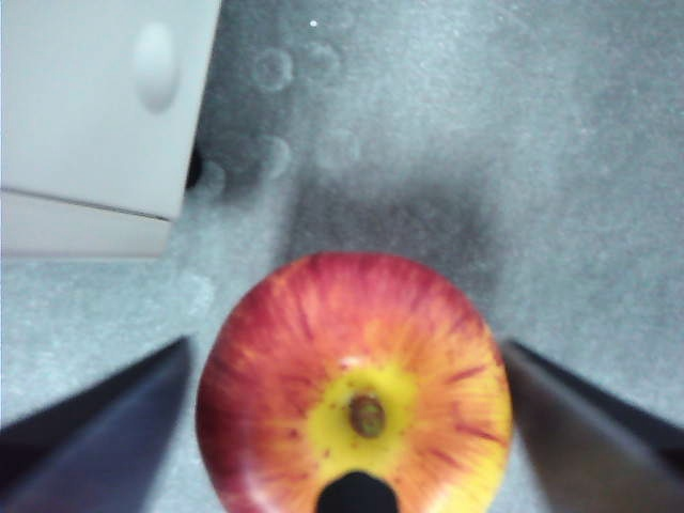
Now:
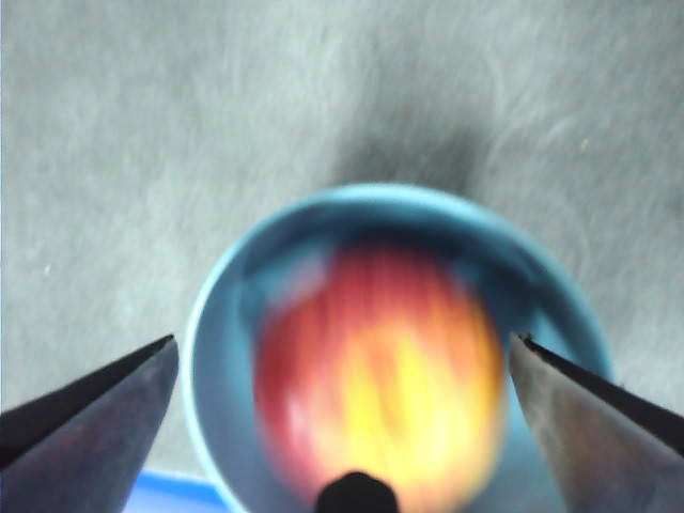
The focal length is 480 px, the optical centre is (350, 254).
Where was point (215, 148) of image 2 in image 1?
out of view
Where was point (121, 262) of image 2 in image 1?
out of view
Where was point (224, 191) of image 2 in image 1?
out of view
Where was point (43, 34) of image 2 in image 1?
out of view
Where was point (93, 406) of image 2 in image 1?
on the gripper
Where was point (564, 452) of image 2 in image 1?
on the gripper
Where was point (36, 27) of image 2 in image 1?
out of view
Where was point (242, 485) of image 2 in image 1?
out of view
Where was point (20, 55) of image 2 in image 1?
out of view
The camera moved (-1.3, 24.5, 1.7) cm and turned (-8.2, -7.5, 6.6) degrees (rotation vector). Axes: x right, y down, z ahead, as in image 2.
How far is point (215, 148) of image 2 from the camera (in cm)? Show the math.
In image 1: out of view, so can't triangulate
Estimated depth ≈ 19.9 cm
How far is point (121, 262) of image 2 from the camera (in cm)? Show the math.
In image 1: out of view, so can't triangulate
Estimated depth ≈ 21.8 cm
